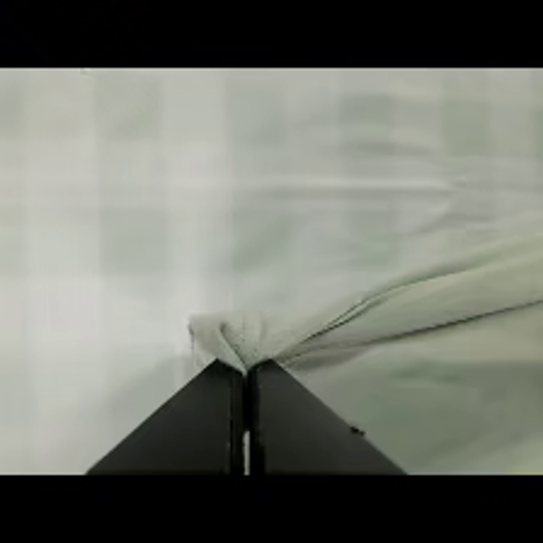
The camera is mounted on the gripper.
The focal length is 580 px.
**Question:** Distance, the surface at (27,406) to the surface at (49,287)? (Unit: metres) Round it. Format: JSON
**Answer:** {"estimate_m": 0.06}

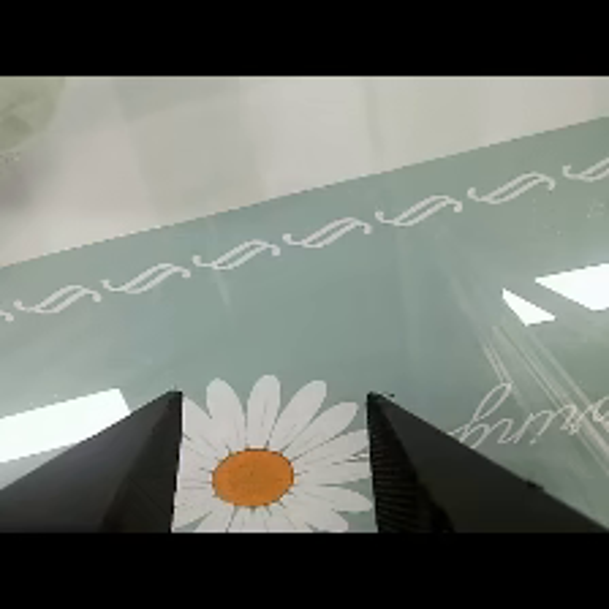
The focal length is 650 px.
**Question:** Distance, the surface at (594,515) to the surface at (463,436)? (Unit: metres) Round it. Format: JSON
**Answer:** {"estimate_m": 0.10}

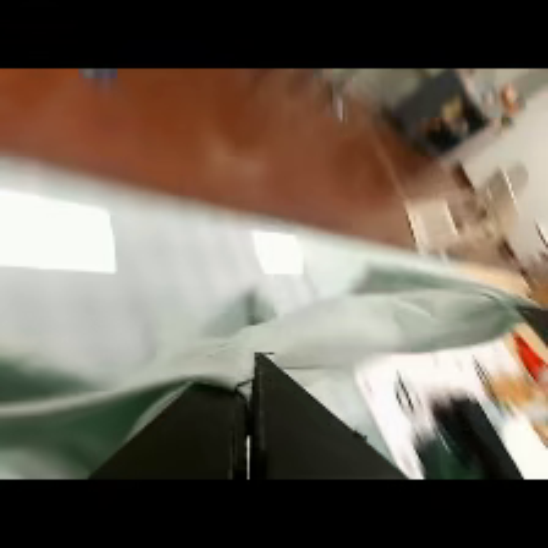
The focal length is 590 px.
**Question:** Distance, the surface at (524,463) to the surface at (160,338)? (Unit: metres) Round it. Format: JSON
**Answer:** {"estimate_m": 1.01}

